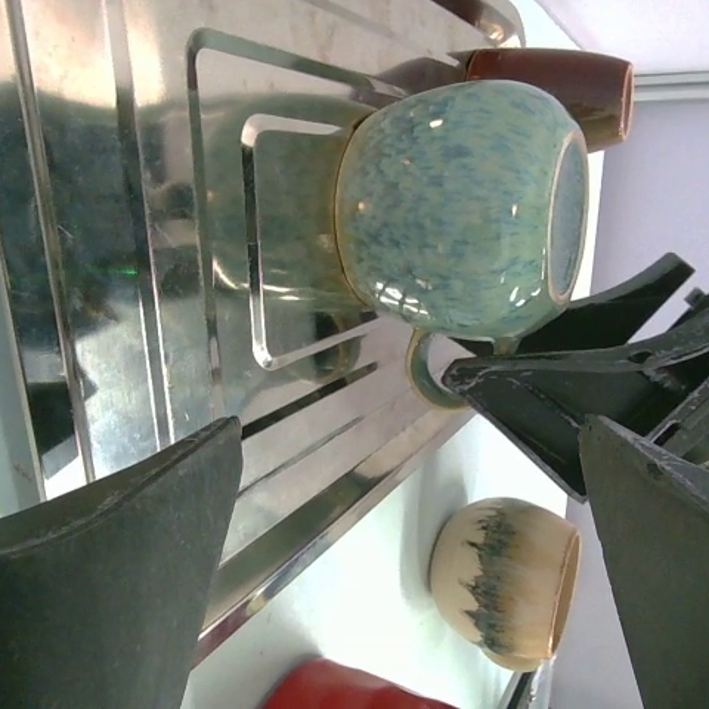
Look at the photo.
Check whether the mug at [463, 185] lies right of the TCP. Yes or no?
Answer: yes
How far ahead of the fingertips is the mug at [463, 185], measured along the gripper's pointing direction? (in centimeters)
Answer: about 9 centimetres
